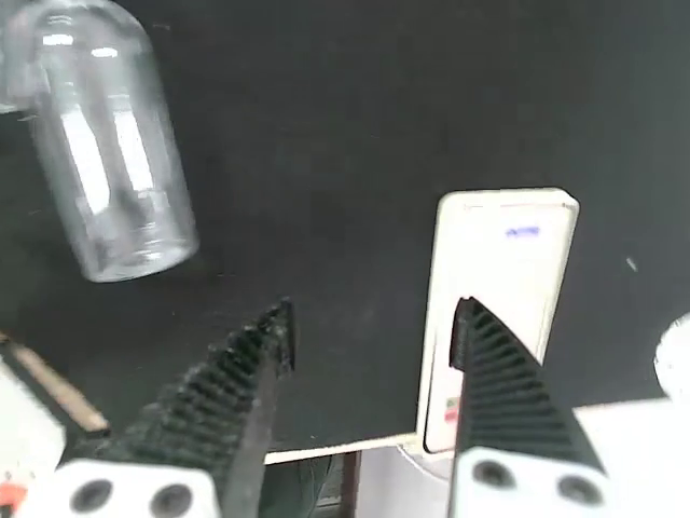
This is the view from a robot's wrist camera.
farther from camera (point 90,30 vs point 67,392)	Point 67,392
point 288,428 camera range	273 mm
viewer distance to point 220,212	221 mm
d(point 478,130, point 67,392)	230 mm
point 478,130 z distance from camera	237 mm
point 424,348 distance to camera	275 mm
point 621,118 depth value	254 mm
